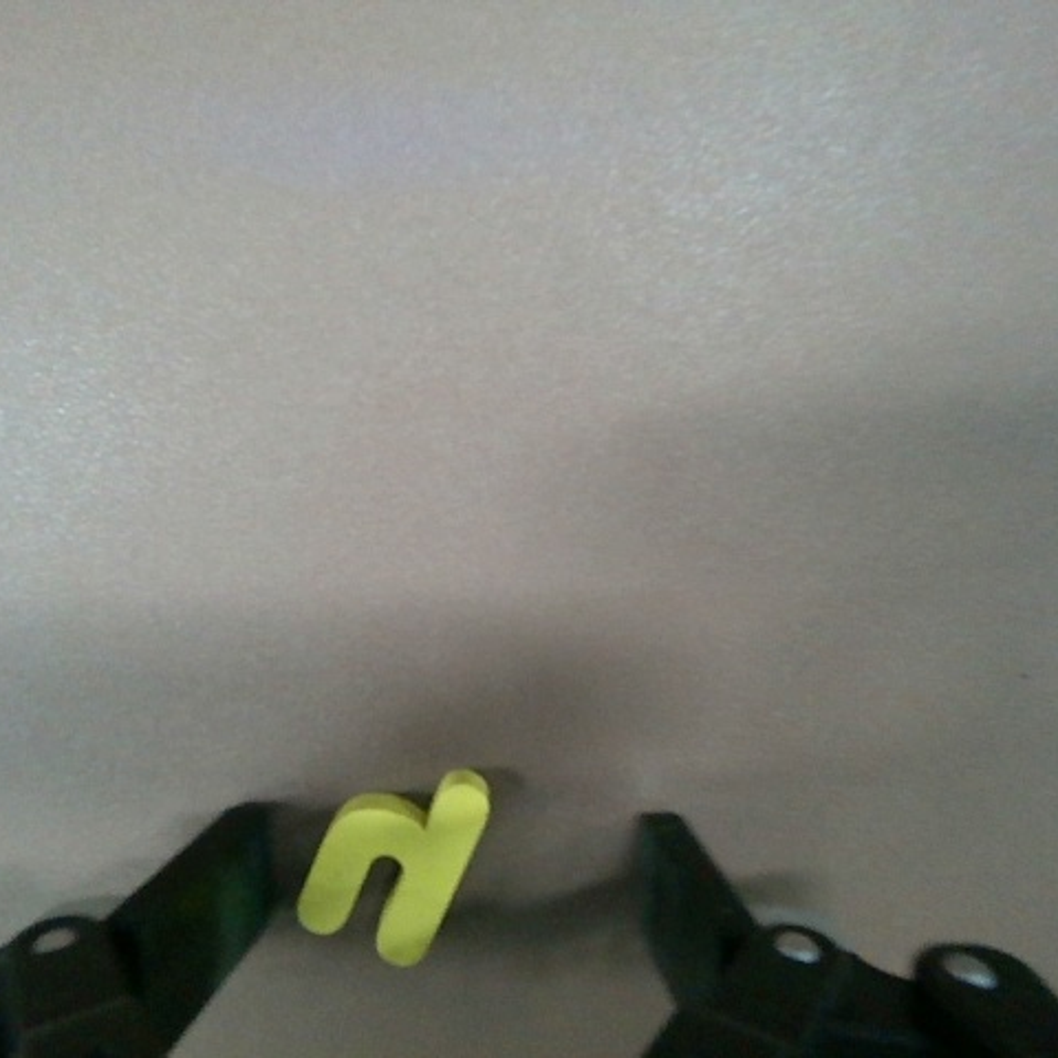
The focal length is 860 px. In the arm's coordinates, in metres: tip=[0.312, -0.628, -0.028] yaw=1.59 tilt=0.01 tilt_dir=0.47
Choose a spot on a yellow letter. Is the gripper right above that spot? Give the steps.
Yellow letter: at (430, 847)
Going straight down, the gripper lands at: (455, 861)
Gap right in the picture ≈ -0.002 m
Gap up in the picture ≈ 0.016 m
Picture right, in the arm's axes = (cos(yaw), sin(yaw)) = (cos(1.59), sin(1.59)) = (-0.019, 1.000)
Picture up, in the arm's axes = (-sin(yaw), cos(yaw)) = (-1.000, -0.019)
Move = gap right × picture right + gap up × picture up = -0.002 × (-0.019, 1.000) + 0.016 × (-1.000, -0.019) = (-0.016, -0.002) m
Target = tip + move = (0.312, -0.628) + (-0.016, -0.002) = (0.296, -0.630) m
Distance to move = √((-0.016)² + (-0.002)²) = 0.016 m
Lined up (within 0.02 m)? 0.016 < 0.02, so yes
